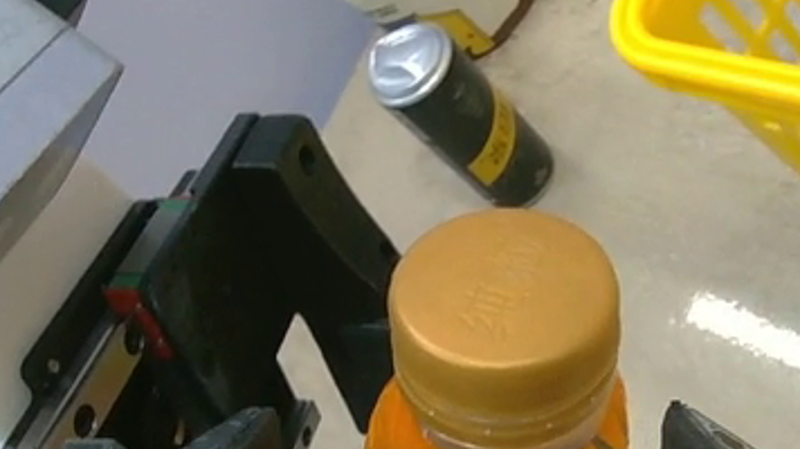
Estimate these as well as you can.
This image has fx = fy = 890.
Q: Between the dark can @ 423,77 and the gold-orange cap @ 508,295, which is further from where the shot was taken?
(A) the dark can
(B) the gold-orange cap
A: A
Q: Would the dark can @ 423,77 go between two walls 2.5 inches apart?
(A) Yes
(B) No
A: A
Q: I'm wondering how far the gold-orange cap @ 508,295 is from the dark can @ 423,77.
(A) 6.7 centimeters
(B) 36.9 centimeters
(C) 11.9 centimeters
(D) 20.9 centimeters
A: B
